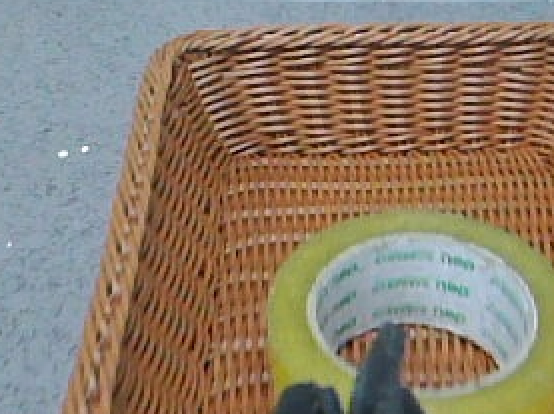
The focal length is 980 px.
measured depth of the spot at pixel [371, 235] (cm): 37.4
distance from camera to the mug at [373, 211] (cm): Mug not visible
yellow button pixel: Not in this picture
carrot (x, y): Not in view
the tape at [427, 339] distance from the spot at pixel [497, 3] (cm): 34.0
